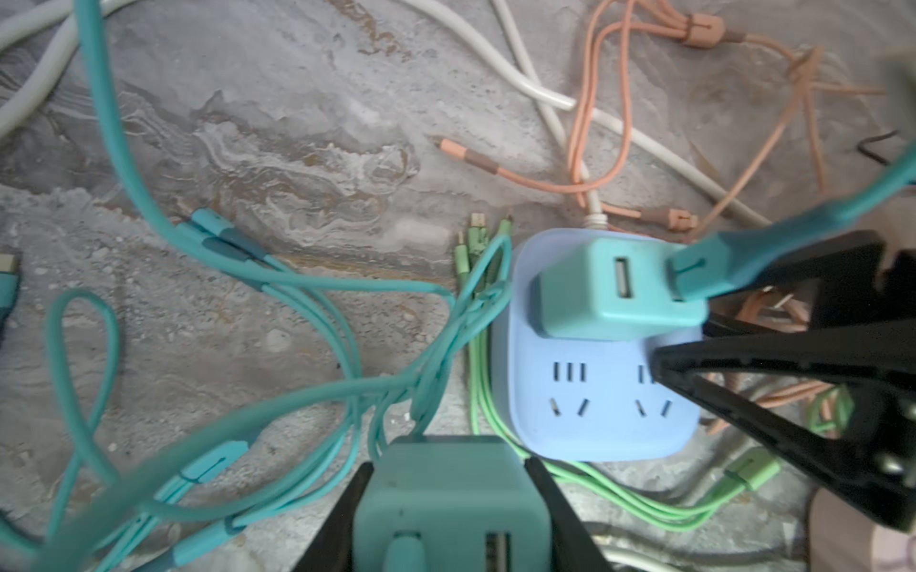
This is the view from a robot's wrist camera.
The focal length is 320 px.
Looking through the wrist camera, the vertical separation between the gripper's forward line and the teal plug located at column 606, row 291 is 0.044 m up.
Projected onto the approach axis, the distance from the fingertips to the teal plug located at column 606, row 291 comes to 0.024 m.
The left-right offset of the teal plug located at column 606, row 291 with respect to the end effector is 0.048 m right.
